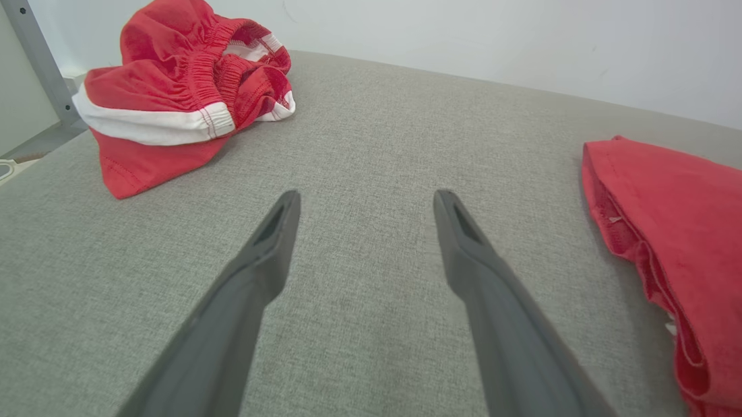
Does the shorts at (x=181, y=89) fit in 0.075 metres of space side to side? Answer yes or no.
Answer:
no
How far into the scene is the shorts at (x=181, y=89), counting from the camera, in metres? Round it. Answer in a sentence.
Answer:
Along the camera's viewing axis, the shorts at (x=181, y=89) is 0.23 metres out.
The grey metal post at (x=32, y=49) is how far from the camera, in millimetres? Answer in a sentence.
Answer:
The camera sees the grey metal post at (x=32, y=49) at a depth of 635 millimetres.
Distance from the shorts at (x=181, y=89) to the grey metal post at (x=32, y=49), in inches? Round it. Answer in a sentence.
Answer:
A string stretched from the grey metal post at (x=32, y=49) to the shorts at (x=181, y=89) would measure 28 inches.
